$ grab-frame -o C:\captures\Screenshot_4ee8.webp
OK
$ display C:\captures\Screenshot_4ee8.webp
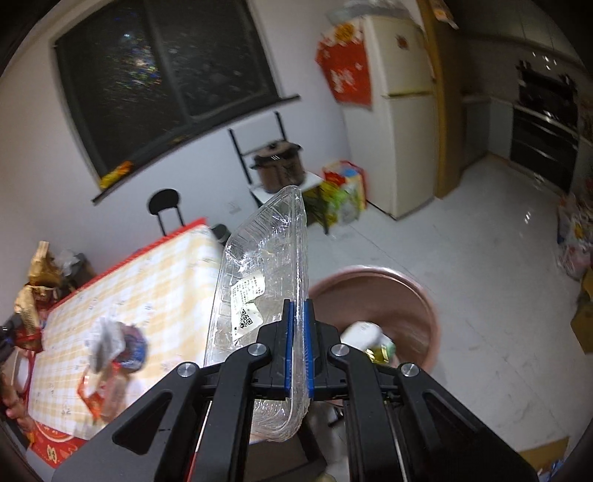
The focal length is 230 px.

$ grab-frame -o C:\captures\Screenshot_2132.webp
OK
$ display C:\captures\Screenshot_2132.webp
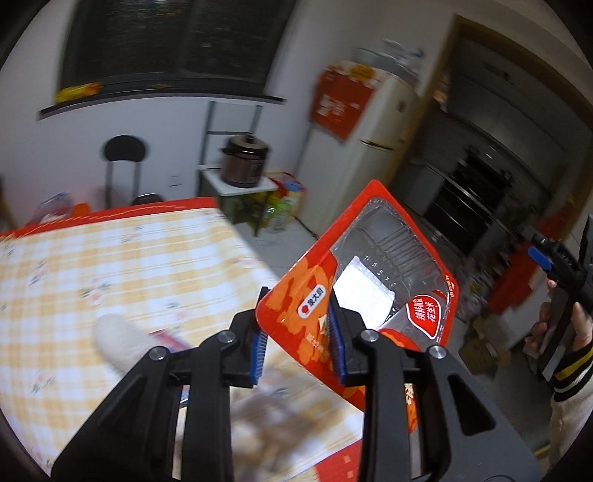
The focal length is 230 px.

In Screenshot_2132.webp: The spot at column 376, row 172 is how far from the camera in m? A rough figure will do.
1.6 m.
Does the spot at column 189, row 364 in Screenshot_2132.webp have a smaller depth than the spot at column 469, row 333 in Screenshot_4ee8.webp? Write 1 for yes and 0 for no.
1
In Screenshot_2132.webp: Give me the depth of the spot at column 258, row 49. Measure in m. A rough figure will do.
1.1 m.
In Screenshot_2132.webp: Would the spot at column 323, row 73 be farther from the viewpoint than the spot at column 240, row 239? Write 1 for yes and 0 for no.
1
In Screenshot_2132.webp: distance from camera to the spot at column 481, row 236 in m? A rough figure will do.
2.3 m.
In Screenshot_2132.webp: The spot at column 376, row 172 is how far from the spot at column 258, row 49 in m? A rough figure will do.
1.2 m.
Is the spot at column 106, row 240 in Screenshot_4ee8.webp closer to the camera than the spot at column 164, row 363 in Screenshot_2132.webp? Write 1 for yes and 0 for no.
0
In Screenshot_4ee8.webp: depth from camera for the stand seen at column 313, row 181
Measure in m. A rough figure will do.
1.3 m.
